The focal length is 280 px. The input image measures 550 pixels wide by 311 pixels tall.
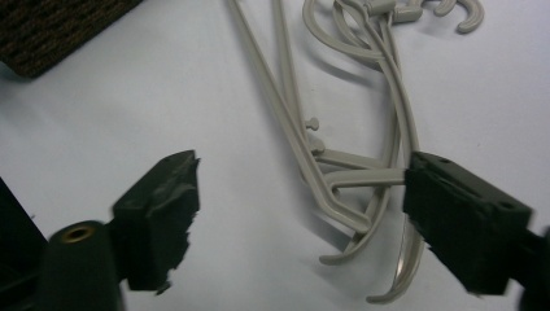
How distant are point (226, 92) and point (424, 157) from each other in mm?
189

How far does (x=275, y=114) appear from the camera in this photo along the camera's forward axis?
0.746 feet

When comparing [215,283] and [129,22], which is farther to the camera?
[129,22]

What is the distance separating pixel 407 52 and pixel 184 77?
0.658ft

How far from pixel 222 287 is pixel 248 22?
0.813 ft

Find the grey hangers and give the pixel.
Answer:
(337, 184)

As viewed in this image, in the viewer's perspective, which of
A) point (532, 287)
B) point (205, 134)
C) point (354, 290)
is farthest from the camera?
point (205, 134)

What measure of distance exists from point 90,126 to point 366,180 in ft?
0.771

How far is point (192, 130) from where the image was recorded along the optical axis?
23.1 cm

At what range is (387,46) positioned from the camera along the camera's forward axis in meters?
0.240

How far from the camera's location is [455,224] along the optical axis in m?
0.073

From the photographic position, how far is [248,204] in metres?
0.194

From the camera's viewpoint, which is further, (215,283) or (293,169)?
(293,169)

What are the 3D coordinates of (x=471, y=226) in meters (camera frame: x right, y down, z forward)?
(0.048, 0.017, 0.068)

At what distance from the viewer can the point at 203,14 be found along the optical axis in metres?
0.305

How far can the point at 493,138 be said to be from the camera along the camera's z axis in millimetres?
195

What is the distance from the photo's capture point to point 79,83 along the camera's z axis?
27.5 centimetres

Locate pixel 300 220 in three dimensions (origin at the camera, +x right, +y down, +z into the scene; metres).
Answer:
(0.017, 0.042, 0.183)
